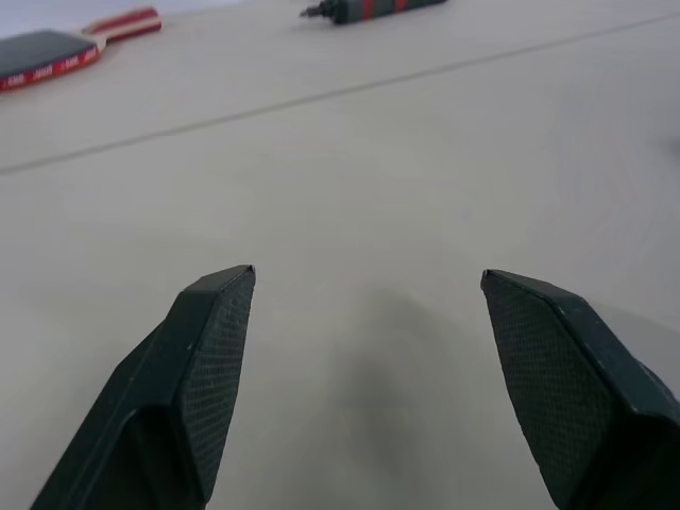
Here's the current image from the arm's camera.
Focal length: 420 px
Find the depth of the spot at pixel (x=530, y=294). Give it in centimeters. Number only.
7.8
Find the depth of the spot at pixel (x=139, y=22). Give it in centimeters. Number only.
45.1
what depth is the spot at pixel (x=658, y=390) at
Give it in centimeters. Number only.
5.6
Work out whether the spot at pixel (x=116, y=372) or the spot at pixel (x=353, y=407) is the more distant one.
spot at pixel (x=353, y=407)
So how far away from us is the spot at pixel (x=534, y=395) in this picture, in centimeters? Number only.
7.5
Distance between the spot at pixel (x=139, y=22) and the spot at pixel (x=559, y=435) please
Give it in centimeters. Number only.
53.8
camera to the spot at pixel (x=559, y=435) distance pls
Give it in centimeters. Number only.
6.7
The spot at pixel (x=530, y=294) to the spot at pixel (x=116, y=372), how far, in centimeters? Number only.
7.1
